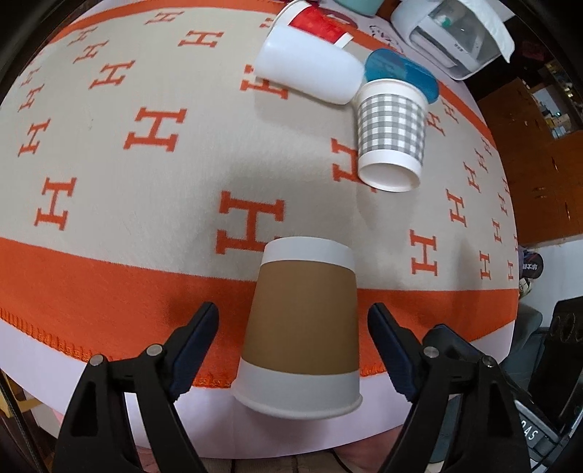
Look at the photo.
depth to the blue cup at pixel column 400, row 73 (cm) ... 17.4
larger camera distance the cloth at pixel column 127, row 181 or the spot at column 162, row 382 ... cloth at pixel column 127, row 181
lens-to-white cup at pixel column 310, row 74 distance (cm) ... 14.9
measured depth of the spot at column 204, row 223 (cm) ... 14.2
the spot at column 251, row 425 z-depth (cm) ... 13.1
